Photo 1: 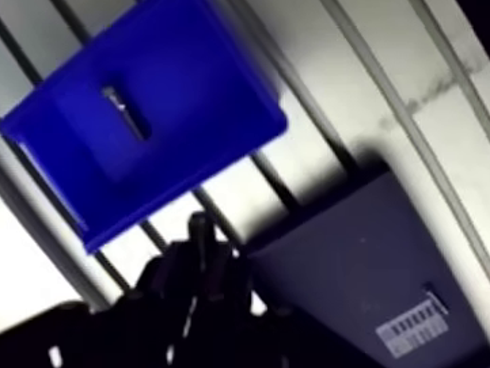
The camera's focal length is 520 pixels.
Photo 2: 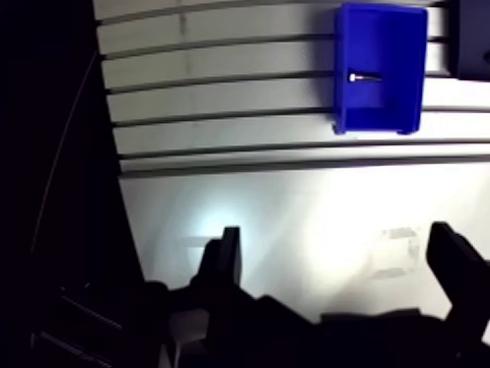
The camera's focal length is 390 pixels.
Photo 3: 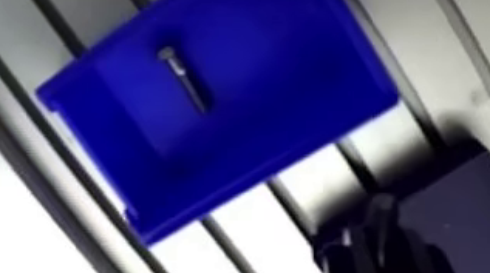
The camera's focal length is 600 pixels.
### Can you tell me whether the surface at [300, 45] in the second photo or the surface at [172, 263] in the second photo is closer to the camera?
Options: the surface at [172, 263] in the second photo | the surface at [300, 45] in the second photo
the surface at [300, 45] in the second photo

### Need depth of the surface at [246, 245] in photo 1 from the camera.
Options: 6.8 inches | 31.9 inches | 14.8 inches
14.8 inches

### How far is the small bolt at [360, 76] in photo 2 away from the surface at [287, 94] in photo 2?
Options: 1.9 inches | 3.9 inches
3.9 inches

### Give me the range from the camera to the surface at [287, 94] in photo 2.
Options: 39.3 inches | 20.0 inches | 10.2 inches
20.0 inches

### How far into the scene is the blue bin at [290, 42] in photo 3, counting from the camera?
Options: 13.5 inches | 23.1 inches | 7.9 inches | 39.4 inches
13.5 inches

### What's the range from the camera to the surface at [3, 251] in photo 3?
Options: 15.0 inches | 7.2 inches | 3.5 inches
15.0 inches

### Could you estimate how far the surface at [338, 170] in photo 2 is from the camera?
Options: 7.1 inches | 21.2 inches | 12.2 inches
21.2 inches

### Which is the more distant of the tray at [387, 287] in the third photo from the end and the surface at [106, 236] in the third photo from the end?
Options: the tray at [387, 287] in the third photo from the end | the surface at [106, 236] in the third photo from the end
the tray at [387, 287] in the third photo from the end

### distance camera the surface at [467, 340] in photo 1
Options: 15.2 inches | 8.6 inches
15.2 inches

